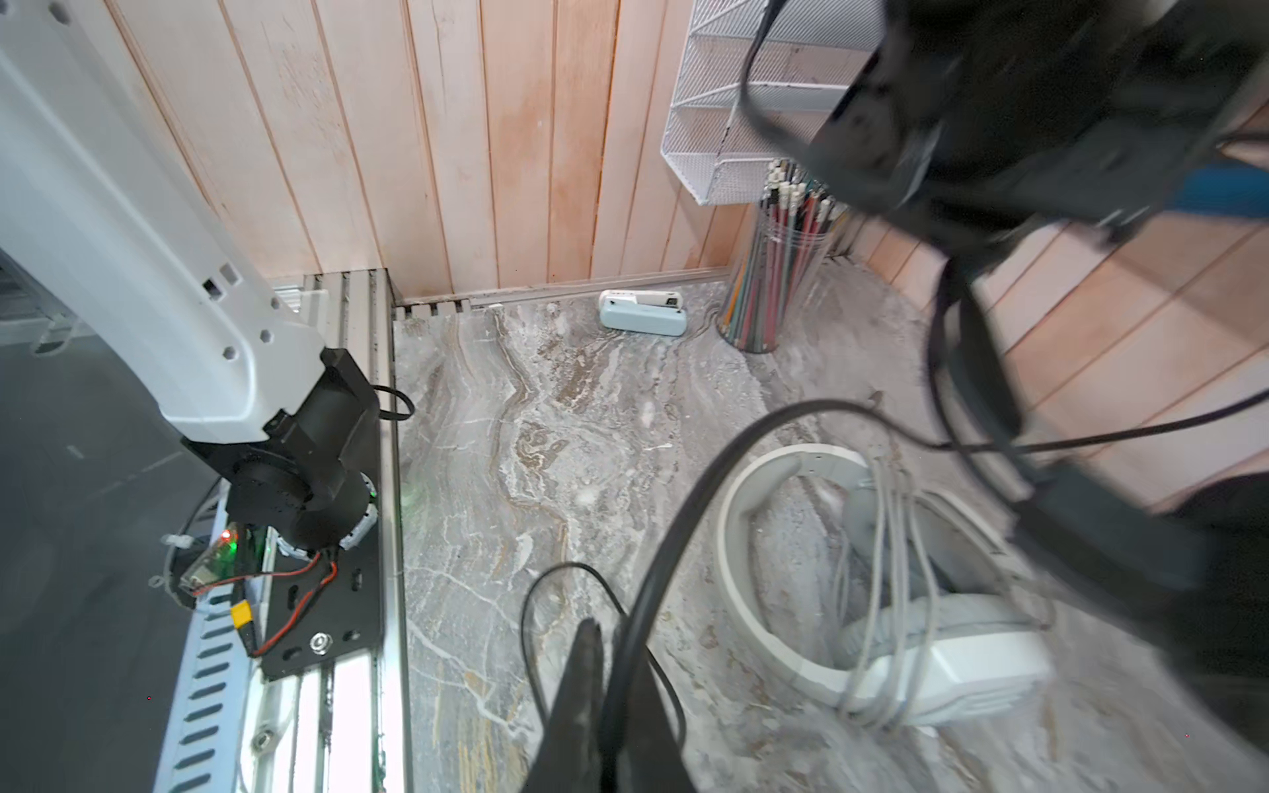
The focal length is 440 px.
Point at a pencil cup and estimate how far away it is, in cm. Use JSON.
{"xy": [773, 276], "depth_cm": 47.6}
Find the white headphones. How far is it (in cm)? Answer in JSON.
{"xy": [985, 665], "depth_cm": 24.3}
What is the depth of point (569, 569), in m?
0.349
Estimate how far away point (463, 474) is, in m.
0.392
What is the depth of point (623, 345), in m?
0.522
